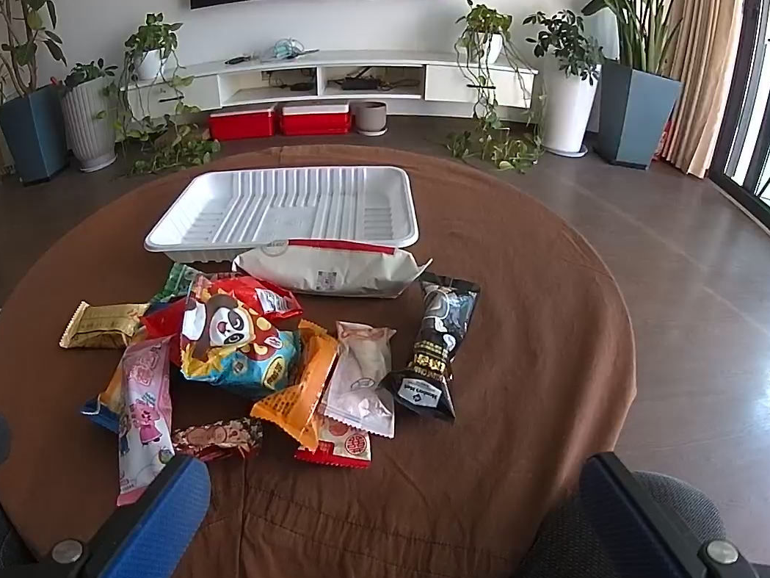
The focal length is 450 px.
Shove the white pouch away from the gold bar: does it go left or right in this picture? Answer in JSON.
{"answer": "right"}
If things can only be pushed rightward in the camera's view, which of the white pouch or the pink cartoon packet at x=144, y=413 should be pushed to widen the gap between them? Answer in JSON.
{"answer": "the white pouch"}
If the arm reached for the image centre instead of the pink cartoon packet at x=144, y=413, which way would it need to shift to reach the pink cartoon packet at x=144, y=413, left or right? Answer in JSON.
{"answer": "left"}
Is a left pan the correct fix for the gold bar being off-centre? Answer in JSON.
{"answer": "yes"}
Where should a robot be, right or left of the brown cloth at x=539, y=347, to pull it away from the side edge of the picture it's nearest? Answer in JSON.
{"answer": "left"}
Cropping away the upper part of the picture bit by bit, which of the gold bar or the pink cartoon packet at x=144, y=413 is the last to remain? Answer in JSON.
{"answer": "the pink cartoon packet"}
